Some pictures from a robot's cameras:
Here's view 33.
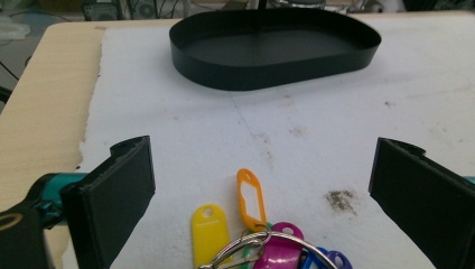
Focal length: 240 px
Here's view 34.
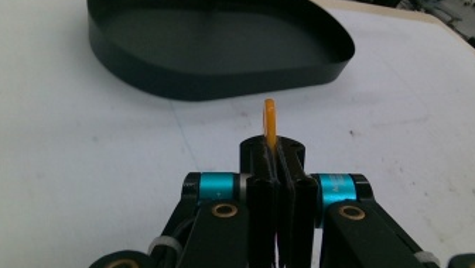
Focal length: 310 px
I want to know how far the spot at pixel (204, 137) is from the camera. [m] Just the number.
0.238
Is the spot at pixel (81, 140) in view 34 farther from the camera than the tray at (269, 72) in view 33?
nope
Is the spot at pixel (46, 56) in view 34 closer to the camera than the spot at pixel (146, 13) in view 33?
yep
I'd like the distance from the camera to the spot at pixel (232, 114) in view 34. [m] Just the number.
0.265
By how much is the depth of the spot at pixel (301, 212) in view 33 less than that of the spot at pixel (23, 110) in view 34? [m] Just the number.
0.033
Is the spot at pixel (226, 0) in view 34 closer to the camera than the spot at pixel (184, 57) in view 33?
nope
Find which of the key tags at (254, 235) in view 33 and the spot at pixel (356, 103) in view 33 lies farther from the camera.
spot at pixel (356, 103) in view 33
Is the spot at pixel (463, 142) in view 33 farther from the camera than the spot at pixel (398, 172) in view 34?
nope
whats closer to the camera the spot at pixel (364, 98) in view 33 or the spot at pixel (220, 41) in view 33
spot at pixel (364, 98) in view 33
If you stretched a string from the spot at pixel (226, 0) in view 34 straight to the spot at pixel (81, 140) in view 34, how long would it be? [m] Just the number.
0.260
